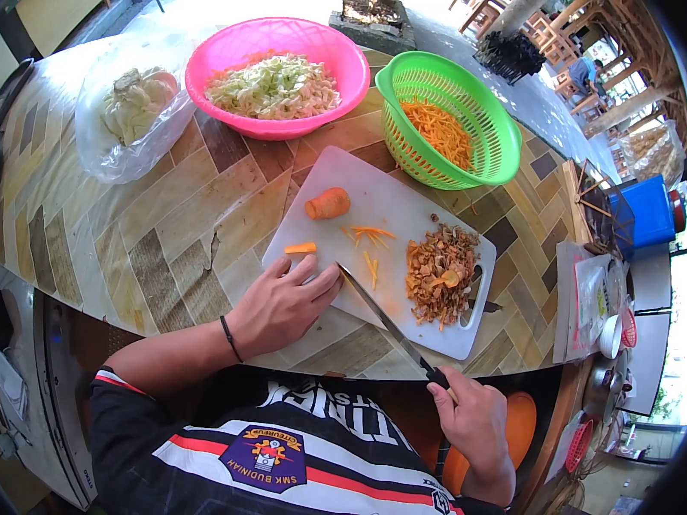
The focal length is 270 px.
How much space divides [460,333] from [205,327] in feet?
1.130

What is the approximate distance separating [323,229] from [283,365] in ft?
0.580

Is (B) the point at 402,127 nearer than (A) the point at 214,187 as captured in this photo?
Yes

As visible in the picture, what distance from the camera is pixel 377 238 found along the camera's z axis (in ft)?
1.145

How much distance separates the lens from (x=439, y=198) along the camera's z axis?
39.5 cm

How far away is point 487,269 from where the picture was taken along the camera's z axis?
0.396m

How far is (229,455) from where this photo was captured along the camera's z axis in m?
0.144

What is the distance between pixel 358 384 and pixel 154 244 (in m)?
0.854

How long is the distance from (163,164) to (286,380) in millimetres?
346

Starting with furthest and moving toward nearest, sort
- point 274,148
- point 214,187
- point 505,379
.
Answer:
point 505,379 → point 274,148 → point 214,187

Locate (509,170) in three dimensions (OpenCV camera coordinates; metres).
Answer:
(0.236, -0.120, 0.306)

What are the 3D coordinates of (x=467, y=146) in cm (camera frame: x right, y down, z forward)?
(21.5, -18.8, 38.8)

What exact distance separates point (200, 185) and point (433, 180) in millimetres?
307

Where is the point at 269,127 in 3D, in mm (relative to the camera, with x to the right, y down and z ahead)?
(-77, -138, 248)

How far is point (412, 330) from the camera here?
34.3 cm

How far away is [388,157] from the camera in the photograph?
38.1 centimetres

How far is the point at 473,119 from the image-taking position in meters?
0.374

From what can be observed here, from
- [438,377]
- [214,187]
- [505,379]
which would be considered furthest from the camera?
[505,379]

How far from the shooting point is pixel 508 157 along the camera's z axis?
1.057ft

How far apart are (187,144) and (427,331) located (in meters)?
0.432

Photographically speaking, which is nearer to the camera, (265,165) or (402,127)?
(402,127)

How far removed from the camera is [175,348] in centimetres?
22.1

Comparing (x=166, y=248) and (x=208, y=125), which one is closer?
(x=166, y=248)
